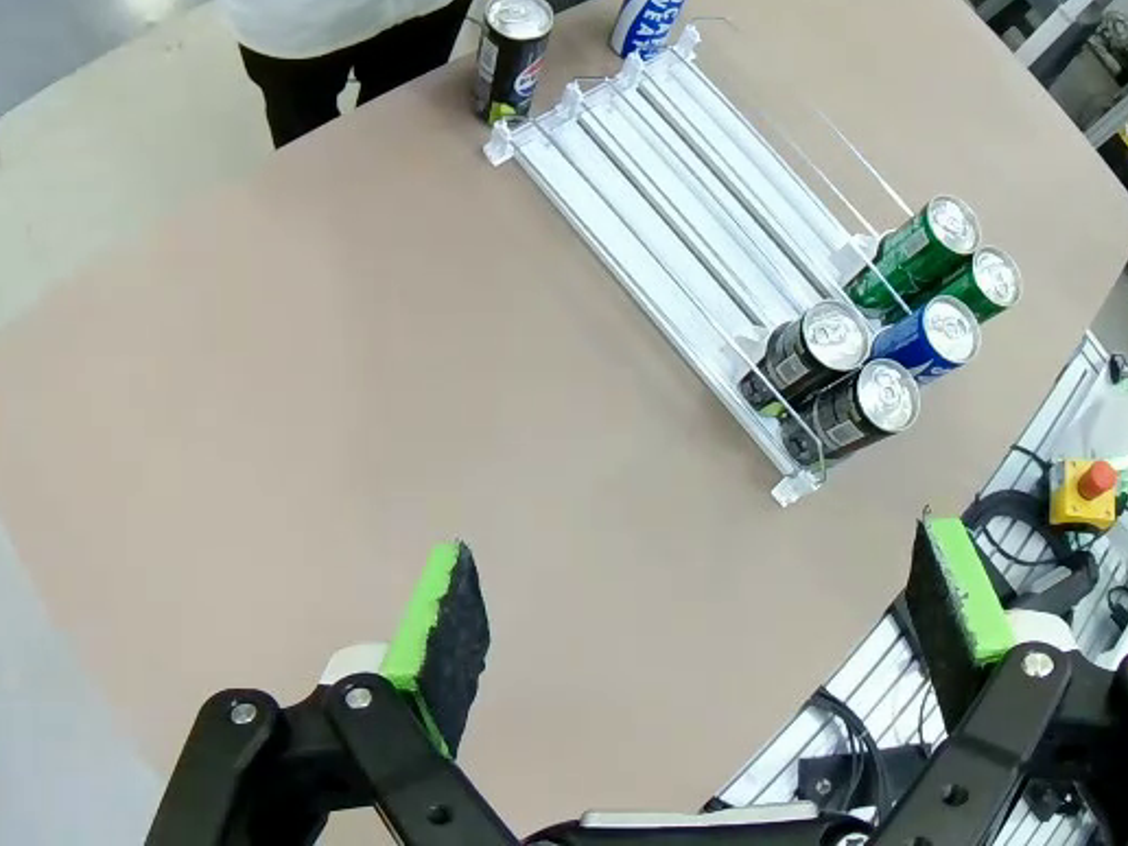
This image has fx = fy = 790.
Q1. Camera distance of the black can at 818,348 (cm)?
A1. 51.6 centimeters

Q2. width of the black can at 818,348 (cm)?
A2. 5.2 centimeters

